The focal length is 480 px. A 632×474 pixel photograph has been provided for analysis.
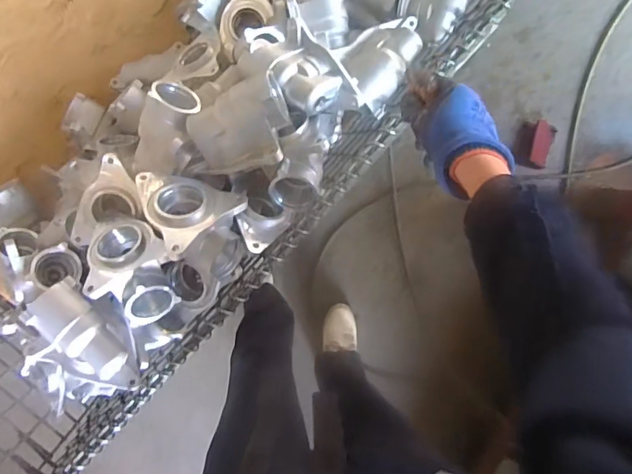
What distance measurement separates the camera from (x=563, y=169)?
135.2 cm

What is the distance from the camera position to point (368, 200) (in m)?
1.275

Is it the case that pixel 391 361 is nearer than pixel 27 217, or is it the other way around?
pixel 27 217

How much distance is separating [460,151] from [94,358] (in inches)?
21.93

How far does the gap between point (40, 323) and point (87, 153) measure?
1.357 feet

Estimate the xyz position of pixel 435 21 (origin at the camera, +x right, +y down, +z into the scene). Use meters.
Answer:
(0.198, -0.357, 0.799)

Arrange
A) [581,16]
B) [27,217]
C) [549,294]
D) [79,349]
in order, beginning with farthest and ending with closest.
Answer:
[581,16] > [27,217] > [79,349] > [549,294]

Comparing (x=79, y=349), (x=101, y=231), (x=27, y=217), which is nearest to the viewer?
(x=79, y=349)

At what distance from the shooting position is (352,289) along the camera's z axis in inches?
52.57

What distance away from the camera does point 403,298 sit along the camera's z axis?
1299 mm

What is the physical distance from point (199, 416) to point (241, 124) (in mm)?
964

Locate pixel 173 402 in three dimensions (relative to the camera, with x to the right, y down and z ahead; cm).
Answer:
(-39.5, 45.8, 133.3)

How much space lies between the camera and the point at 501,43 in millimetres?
1256

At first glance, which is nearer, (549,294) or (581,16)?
(549,294)

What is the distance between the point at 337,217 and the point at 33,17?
30.75 inches

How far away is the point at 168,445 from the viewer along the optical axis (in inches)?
51.66

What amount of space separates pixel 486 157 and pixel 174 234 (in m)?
0.405

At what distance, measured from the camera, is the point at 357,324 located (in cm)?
132.6

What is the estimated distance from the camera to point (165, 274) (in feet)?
2.478

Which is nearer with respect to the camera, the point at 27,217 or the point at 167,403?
the point at 27,217

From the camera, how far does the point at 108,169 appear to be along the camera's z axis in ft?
2.492

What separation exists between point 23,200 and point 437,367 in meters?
1.027

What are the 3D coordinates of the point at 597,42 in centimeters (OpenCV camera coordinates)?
(75.6, -52.2, 129.1)
